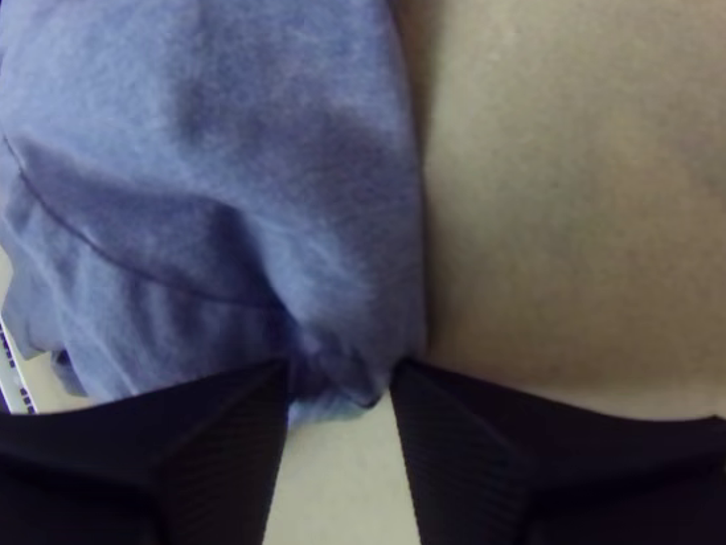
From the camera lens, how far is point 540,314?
9.2 centimetres

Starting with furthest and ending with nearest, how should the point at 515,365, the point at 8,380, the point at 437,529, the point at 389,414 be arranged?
the point at 8,380, the point at 389,414, the point at 515,365, the point at 437,529

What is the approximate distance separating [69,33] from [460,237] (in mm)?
115

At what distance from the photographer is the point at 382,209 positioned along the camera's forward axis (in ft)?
0.30

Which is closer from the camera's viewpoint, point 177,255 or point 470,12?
point 470,12

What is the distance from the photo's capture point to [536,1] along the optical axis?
0.235 feet

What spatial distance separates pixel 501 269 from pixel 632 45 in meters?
0.05

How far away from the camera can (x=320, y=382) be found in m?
0.11

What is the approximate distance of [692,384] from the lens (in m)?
0.08

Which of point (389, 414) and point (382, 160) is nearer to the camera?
point (382, 160)

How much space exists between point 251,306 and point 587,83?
8.9cm

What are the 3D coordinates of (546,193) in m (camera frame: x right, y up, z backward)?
(0.036, 0.015, -0.084)

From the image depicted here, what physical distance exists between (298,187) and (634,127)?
6.6 cm

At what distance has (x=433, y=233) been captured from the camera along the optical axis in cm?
9.8

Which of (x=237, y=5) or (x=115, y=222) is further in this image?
(x=115, y=222)

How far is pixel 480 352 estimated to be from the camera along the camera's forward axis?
102 millimetres

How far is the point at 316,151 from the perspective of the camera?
0.285ft

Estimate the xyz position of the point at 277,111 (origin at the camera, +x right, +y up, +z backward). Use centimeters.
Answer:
(-1.7, 3.2, -8.5)

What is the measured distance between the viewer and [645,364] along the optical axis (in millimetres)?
81

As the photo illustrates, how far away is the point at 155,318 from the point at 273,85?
0.214ft

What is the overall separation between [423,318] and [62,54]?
11.7cm

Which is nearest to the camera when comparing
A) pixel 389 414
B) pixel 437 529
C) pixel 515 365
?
pixel 437 529

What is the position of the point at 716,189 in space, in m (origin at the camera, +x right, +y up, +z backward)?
(0.066, 0.014, -0.064)
